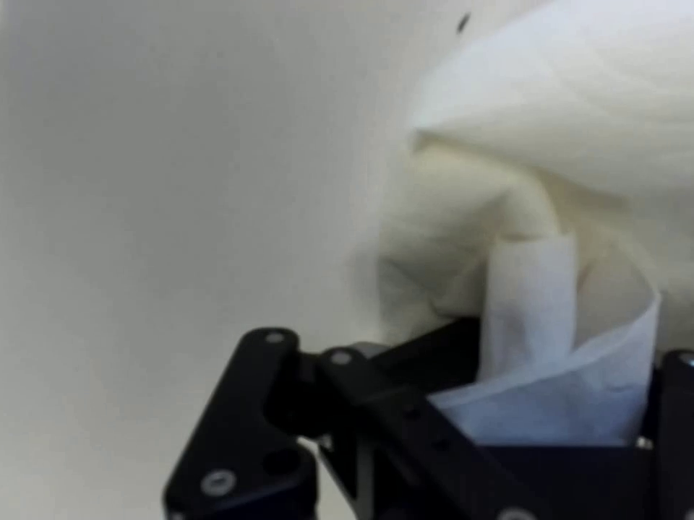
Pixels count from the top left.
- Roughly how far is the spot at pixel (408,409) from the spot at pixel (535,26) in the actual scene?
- About 83mm.
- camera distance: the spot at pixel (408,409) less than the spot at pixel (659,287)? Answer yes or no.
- Yes.
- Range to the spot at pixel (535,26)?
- About 110mm.
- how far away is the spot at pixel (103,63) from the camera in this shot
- About 124mm.
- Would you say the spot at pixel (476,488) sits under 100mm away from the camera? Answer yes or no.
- Yes.
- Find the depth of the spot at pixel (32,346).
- About 180mm.
